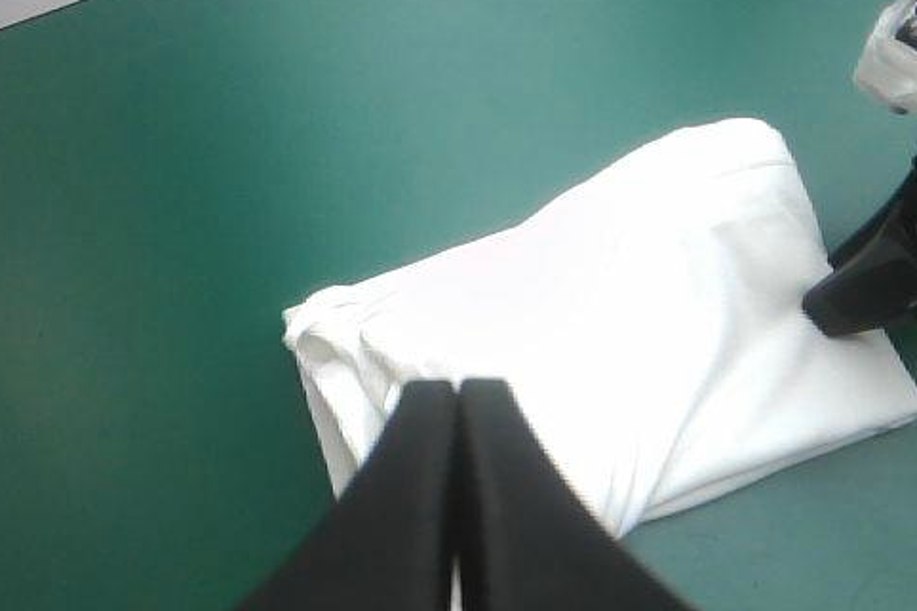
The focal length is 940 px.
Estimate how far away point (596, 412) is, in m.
0.432
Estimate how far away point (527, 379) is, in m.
0.437
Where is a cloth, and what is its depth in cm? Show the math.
Location: (672, 374)
Opposite edges: (538, 212), (657, 515)
Size in the image = √((657 − 538)² + (515 − 212)²) = 326 px
Physical size ≈ 15.6 cm
Depth = focal length × physical size / size in the image = 940 × 15.6 / 326 = 45.0 cm
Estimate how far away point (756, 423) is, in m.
0.431
